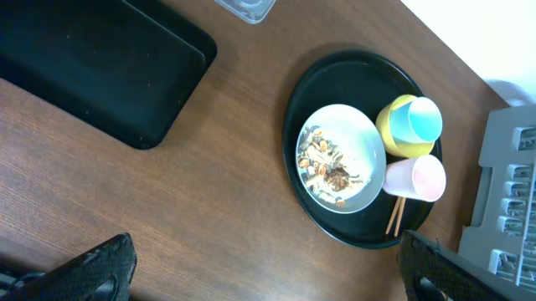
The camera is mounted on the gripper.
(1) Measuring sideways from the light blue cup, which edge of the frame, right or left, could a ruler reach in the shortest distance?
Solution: right
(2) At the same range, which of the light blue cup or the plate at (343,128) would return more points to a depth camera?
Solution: the plate
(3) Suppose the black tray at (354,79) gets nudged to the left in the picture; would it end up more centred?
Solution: yes
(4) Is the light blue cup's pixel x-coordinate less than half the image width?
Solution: no
